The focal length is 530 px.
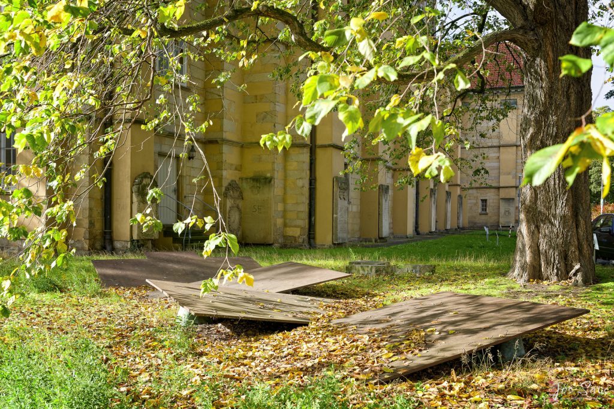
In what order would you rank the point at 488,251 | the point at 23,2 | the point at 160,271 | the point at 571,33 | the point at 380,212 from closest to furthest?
the point at 23,2 → the point at 571,33 → the point at 160,271 → the point at 488,251 → the point at 380,212

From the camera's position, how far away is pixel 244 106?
19.4 meters

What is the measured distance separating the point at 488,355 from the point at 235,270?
2.50 meters

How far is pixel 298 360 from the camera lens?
513 centimetres

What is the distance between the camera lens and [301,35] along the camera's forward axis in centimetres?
643

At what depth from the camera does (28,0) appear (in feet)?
11.8

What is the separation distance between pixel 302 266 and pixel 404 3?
5222 millimetres

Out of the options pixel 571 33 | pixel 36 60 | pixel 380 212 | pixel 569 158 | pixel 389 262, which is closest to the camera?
pixel 569 158

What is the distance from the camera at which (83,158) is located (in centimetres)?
1391

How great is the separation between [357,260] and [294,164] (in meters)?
6.50

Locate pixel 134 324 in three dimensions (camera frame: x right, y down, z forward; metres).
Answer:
(-2.20, 1.52, 6.75)

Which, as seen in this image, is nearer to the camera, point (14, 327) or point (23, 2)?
point (23, 2)

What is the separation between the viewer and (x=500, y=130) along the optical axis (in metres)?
43.1

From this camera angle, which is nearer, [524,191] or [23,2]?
[23,2]

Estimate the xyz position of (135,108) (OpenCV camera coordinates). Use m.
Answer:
(-1.62, -0.92, 5.04)

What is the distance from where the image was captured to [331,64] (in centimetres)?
315

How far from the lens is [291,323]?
664cm

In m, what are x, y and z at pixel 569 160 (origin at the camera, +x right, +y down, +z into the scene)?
(0.79, -0.13, 1.60)

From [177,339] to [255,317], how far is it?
2.94 ft

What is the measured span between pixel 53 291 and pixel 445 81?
7.69 m

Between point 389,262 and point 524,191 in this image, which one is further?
point 389,262

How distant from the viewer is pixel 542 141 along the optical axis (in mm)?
8422

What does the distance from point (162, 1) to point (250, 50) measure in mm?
3632
